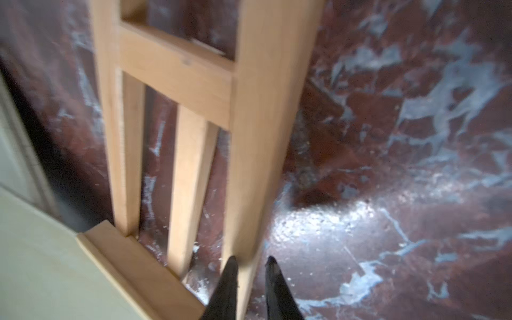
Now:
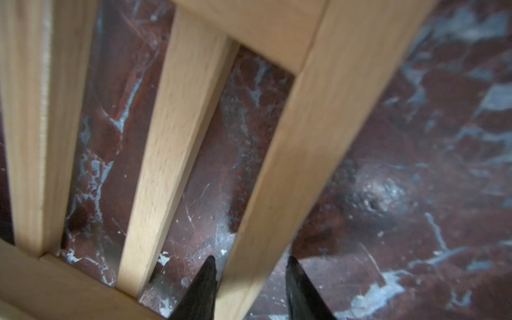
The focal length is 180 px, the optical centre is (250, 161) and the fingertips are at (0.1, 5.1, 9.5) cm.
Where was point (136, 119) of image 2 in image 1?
[165, 147]
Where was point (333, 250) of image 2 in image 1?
[313, 241]
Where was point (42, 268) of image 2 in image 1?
[127, 243]
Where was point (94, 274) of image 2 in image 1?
[153, 255]
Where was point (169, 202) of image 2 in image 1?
[191, 206]
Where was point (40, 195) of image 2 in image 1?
[124, 196]
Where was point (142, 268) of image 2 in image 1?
[181, 255]
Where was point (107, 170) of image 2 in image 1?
[152, 183]
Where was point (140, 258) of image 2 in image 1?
[180, 248]
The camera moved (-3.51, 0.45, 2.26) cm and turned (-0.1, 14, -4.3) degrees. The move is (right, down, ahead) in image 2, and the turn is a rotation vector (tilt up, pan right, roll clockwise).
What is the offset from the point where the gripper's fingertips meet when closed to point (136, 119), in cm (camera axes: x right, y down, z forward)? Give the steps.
Match in image 1: (165, 147)
Lens distortion: small
Without the rotation = (165, 147) rotated by (0.1, -14, 4.3) degrees = (104, 135)
Shift in x = 104 − 136 = -32 px
Pixels from centre = 104 − 250 = -146 px
Depth = (focal length × move right − pixels from centre × move ahead) ÷ shift = (180 × (-3.51) − (-146) × 2.26) ÷ (-32) = (-631.8 − (-329.96)) ÷ (-32) = -301.84 ÷ (-32) = 9.4 cm
Right of the camera = (x − centre x) × depth ÷ focal length = (136 − 250) × 9.4 ÷ 180 = -6.0 cm
Down from the camera = (y − centre y) × depth ÷ focal length = (119 − 161) × 9.4 ÷ 180 = -2.2 cm
From the fingertips = (right, down, depth) − fingertips = (-6.0, -2.2, 9.4) − (0.1, 5.1, 9.5) = (-6.1, -7.3, -0.1) cm
If I closed now, would that point be between the fingertips? no
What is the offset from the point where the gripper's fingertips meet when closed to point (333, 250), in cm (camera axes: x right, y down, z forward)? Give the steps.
Match in image 1: (313, 241)
Lens distortion: small
Without the rotation = (313, 241) rotated by (0.1, -14, 4.3) degrees = (261, 239)
Shift in x = 261 − 333 = -72 px
Pixels from centre = 261 − 250 = 11 px
Depth = (focal length × move right − pixels from centre × move ahead) ÷ shift = (180 × (-3.51) − 11 × 2.26) ÷ (-72) = (-631.8 − 24.86) ÷ (-72) = -656.66 ÷ (-72) = 9.1 cm
Right of the camera ≈ 4.2 cm
Down from the camera ≈ 4.2 cm
From the fingertips = (right, down, depth) − fingertips = (4.2, 4.2, 9.1) − (0.1, 5.1, 9.5) = (4.1, -0.9, -0.4) cm
If I closed now, would that point be between the fingertips? maybe
